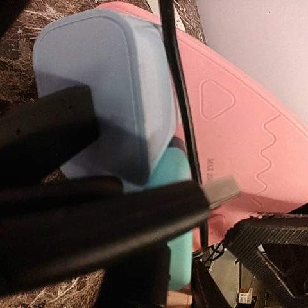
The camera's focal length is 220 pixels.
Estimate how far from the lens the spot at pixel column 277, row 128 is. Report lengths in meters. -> 0.090m
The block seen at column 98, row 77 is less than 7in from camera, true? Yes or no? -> yes
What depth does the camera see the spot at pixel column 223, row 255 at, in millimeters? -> 583mm
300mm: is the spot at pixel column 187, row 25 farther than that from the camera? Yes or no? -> yes
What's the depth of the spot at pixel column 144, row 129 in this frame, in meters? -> 0.073m
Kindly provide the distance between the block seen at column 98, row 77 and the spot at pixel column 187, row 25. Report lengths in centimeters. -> 55.2cm
